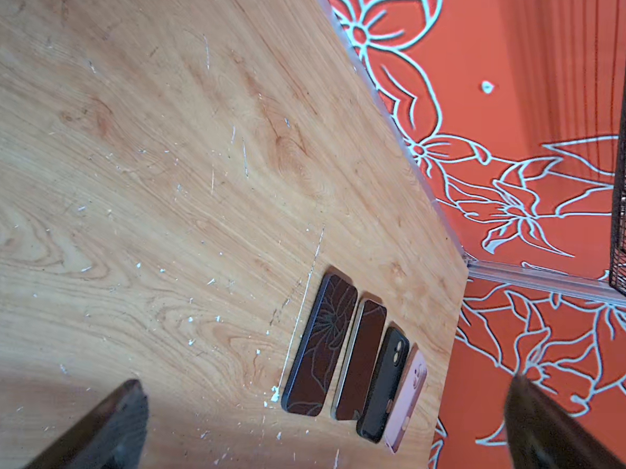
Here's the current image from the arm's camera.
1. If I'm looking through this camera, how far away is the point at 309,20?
roughly 361 mm
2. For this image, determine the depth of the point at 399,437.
roughly 634 mm
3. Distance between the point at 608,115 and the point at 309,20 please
roughly 370 mm
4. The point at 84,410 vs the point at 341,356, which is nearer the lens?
the point at 84,410
